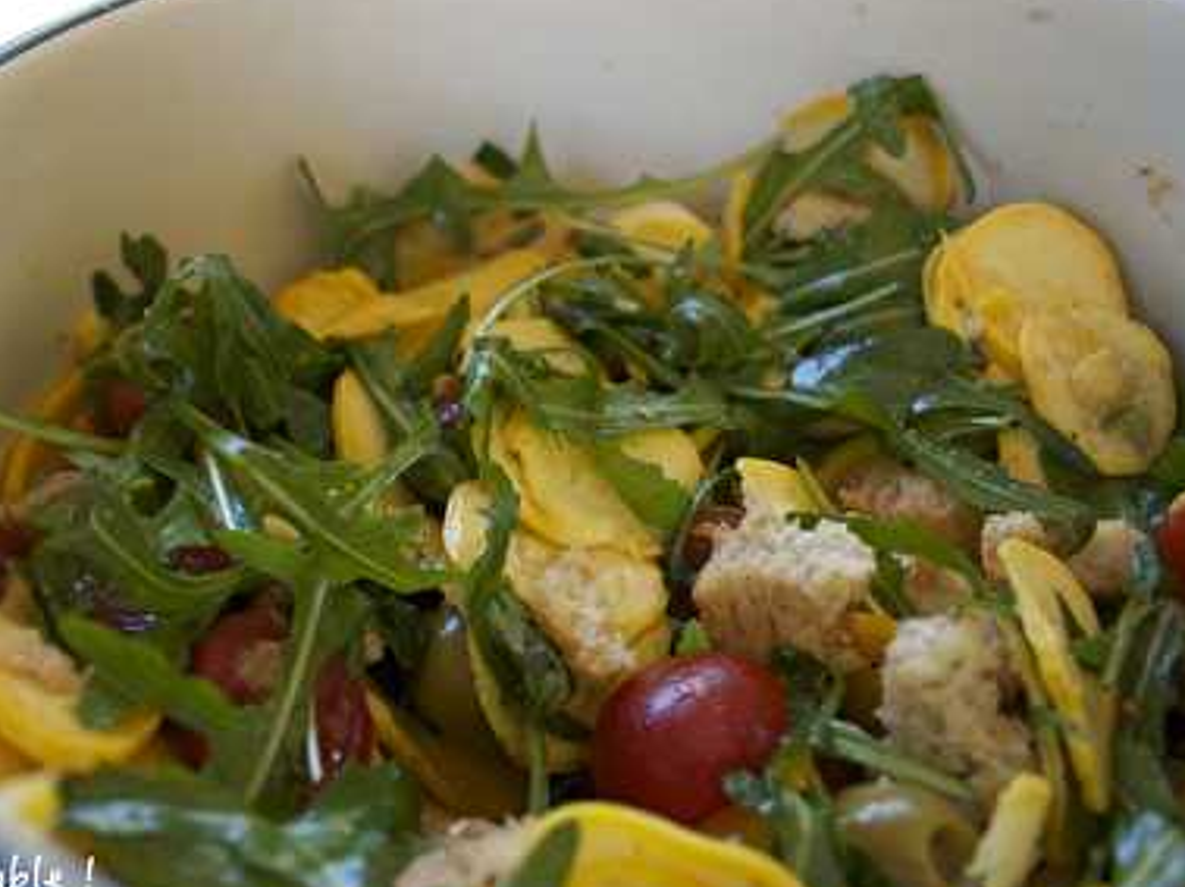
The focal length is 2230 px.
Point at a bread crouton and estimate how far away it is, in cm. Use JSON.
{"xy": [954, 700], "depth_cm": 29.2}
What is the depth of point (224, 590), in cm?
31.7
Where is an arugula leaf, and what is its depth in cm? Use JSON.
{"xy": [474, 202], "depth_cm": 40.4}
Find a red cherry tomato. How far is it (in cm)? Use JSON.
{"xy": [688, 734], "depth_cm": 29.5}
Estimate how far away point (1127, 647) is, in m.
0.307
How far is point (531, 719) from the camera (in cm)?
31.5
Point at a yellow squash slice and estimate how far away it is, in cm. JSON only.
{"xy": [1061, 666], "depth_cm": 29.8}
